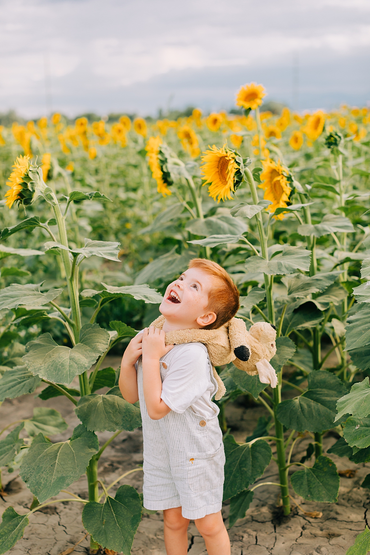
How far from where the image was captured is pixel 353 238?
328 cm

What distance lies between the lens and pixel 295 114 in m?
7.91

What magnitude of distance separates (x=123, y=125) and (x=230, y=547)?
18.6ft

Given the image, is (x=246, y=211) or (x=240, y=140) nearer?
(x=246, y=211)

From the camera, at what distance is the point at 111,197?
18.6ft

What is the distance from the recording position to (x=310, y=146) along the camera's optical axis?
6.87 metres

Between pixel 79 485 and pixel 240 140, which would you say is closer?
pixel 79 485

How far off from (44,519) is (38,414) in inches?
17.2

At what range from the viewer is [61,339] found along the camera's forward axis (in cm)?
396

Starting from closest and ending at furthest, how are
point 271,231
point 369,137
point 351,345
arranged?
1. point 351,345
2. point 271,231
3. point 369,137

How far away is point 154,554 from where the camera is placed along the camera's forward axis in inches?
74.8

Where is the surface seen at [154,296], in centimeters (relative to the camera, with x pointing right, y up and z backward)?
(-10, -6, -164)

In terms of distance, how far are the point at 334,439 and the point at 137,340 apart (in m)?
1.54

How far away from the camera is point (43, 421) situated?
6.91 ft

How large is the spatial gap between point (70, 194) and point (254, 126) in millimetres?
5484

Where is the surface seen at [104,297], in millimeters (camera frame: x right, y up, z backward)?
(-280, -69, -1728)

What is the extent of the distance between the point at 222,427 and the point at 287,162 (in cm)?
229

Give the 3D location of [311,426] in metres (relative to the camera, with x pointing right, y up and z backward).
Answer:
(0.46, -0.54, -1.80)

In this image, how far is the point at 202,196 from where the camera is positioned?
4.19 metres

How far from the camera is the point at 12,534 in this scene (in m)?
1.68

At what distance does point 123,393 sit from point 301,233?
106 centimetres

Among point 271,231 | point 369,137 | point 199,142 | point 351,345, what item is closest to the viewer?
point 351,345
